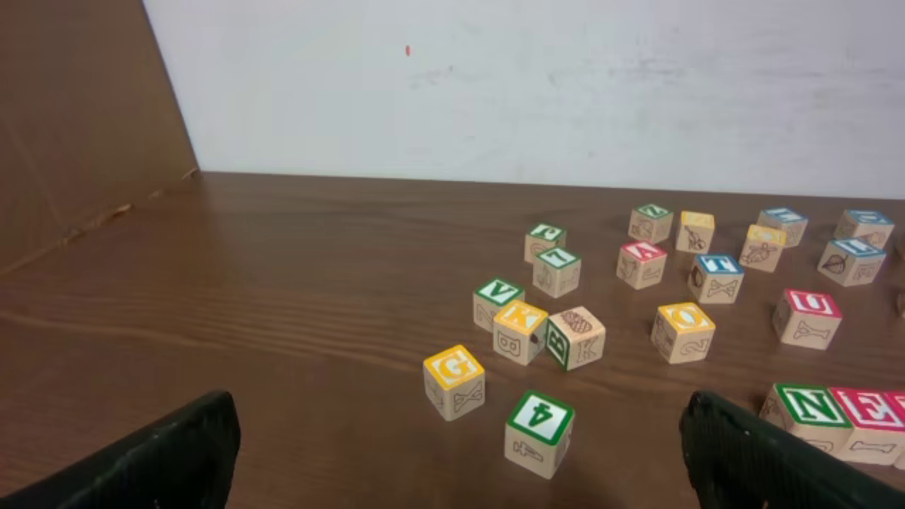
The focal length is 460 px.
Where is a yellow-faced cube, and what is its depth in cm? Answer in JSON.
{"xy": [683, 331], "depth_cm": 31.5}
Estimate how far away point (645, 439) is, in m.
0.278
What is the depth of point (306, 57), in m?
0.591
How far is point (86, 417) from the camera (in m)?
0.305
